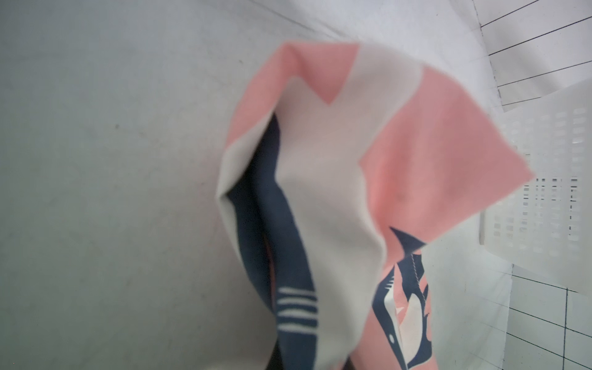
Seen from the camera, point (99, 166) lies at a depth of 8.5 cm.
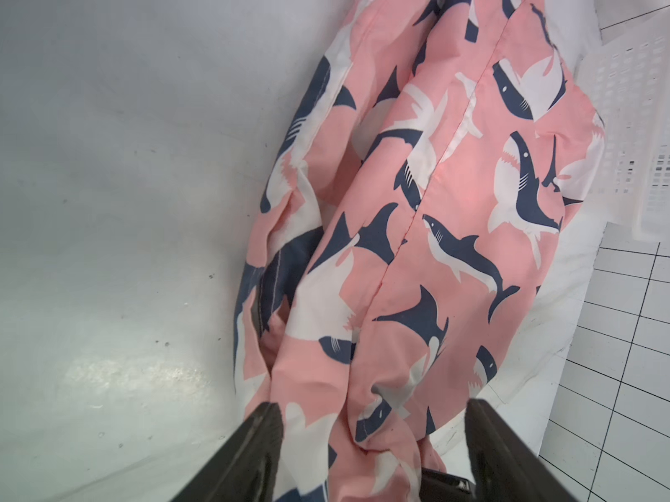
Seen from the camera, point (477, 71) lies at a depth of 18.1 cm.
